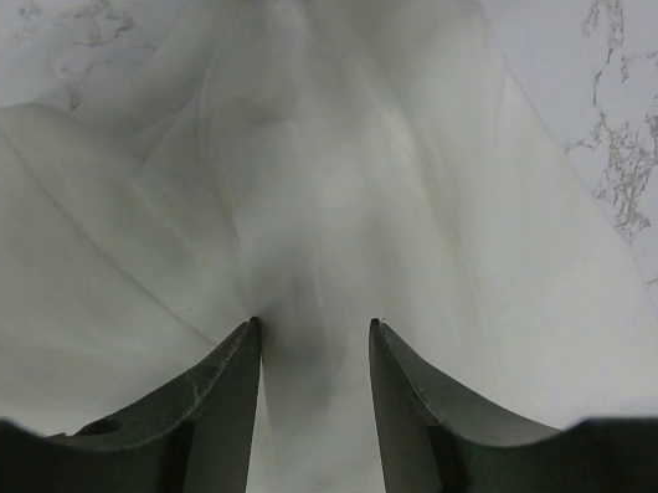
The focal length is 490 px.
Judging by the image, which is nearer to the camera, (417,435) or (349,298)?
(417,435)

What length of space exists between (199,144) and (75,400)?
0.310 feet

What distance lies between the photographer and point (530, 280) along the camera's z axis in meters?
0.198

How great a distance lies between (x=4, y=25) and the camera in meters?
0.164

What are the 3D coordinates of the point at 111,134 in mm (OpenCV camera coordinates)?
(-76, -39, 168)

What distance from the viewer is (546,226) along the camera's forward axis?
200 mm

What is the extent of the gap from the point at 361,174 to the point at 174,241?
2.80 inches

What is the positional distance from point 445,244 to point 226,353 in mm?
102

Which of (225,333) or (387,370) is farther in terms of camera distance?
(225,333)

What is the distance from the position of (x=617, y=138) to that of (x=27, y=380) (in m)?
0.260

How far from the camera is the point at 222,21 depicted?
0.603ft

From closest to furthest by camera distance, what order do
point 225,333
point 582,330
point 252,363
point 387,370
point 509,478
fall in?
point 509,478 → point 387,370 → point 252,363 → point 225,333 → point 582,330

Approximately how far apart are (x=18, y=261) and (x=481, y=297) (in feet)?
0.534

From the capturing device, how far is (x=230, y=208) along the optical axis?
0.171 m

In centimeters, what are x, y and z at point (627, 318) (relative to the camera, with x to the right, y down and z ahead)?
(13.4, 3.2, 21.7)

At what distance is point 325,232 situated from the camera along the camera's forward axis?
0.177 m

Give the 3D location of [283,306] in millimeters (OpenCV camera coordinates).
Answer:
(-16, 22, 175)

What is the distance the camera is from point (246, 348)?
126 mm

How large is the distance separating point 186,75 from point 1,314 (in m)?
0.103

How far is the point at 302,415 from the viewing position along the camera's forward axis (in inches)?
6.97

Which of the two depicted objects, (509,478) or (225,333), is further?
(225,333)

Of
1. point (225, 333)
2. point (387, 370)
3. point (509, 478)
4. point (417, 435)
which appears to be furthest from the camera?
point (225, 333)

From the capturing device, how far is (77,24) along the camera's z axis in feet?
0.558
